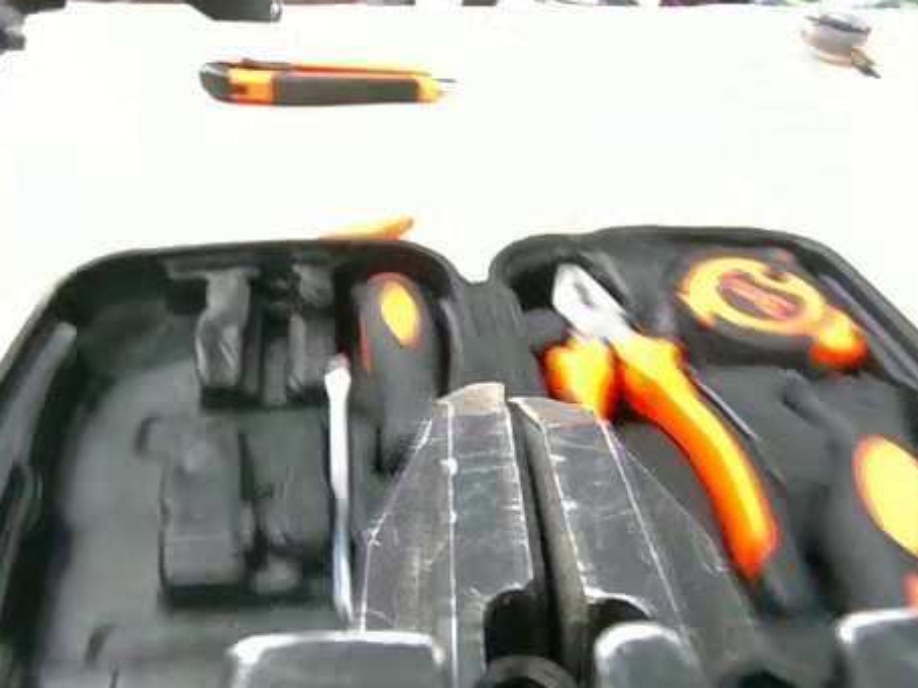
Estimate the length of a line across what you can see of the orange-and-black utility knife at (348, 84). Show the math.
True size ≈ 13.8 cm
Endpoints: (200, 80), (440, 88)
Apparent size = sqrt((440 - 200)^2 + (88 - 80)^2) = 240 px
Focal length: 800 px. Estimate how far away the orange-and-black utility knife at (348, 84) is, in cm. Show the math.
Depth = focal length * true size / apparent size = 800 * 13.8 / 240 = 46.0 cm
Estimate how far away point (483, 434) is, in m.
0.080
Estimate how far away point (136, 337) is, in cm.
26.8
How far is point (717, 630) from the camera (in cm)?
6.2
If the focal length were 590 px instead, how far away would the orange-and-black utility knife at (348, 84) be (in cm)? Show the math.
Depth = focal length * true size / apparent size = 590 * 13.8 / 240 = 33.9 cm
